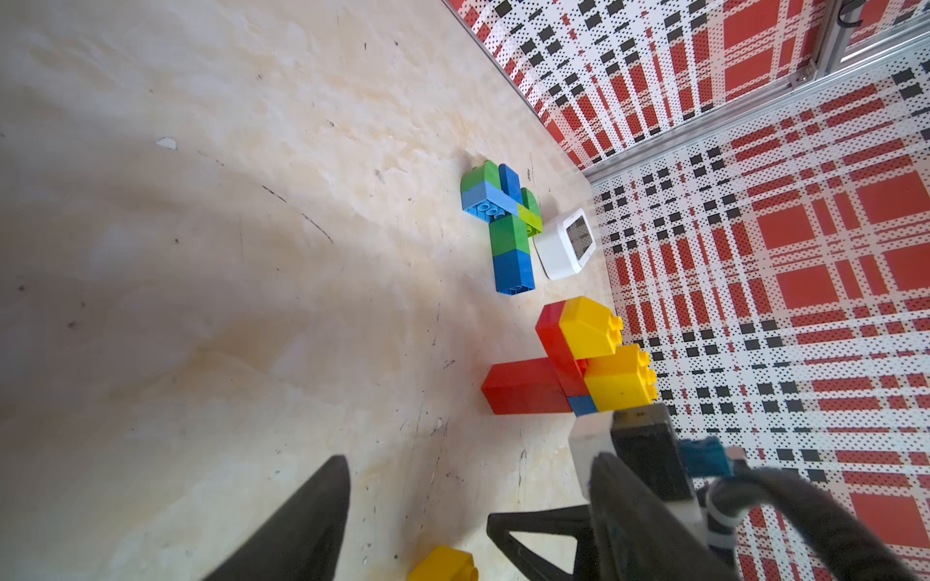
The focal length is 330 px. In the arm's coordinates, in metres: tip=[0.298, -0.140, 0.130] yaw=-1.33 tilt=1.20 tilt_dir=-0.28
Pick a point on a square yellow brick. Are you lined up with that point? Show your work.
Square yellow brick: at (589, 325)
Where the gripper would land, going straight down: (280, 469)
Error right in the picture ~ 0.133 m
Error up in the picture ~ 0.082 m
Picture right, in the arm's axes = (cos(yaw), sin(yaw)) = (cos(-1.33), sin(-1.33)) = (0.238, -0.971)
Picture up, in the arm's axes = (-sin(yaw), cos(yaw)) = (0.971, 0.238)
Move = error right * picture right + error up * picture up = 0.133 * (0.238, -0.971) + 0.082 * (0.971, 0.238) = (0.111, -0.110) m
Target = tip + move = (0.298, -0.140) + (0.111, -0.110) = (0.409, -0.250) m
Distance to move = sqrt(0.111**2 + (-0.110)**2) = 0.156 m
Lined up (within 0.02 m)? 0.156 >= 0.02, so no
